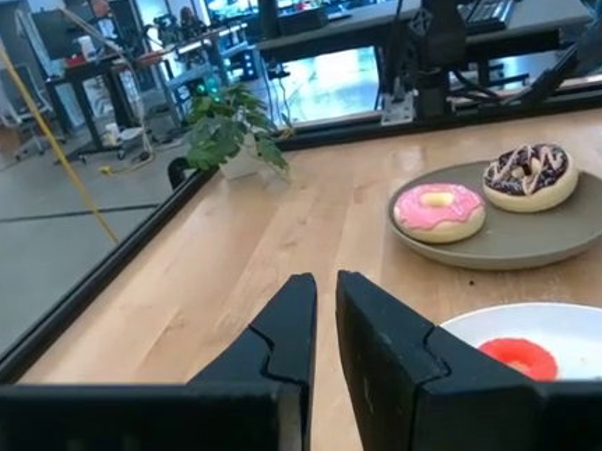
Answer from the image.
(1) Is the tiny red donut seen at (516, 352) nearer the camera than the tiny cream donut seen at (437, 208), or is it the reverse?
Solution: the tiny red donut
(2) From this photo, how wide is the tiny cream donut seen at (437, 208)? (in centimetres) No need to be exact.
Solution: 8 cm
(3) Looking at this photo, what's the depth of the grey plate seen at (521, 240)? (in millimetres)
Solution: 399 mm
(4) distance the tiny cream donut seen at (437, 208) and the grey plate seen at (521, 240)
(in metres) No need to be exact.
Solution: 0.08 m
